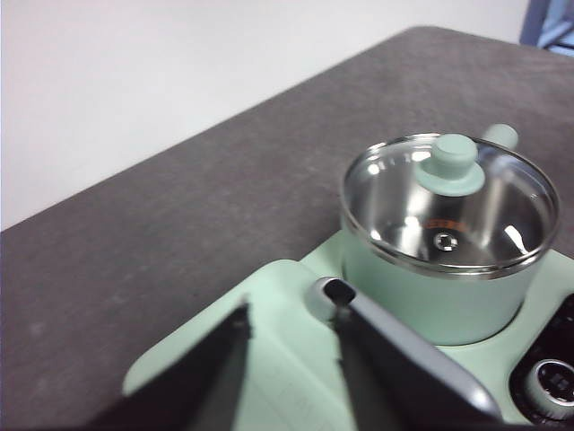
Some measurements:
From which side should air be blown at the knob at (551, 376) to move it away from the photo's middle, right or left?
Answer:
left
When a scanner sweeps this picture from top to bottom, does it reach the knob earlier than the lid?
Answer:
no
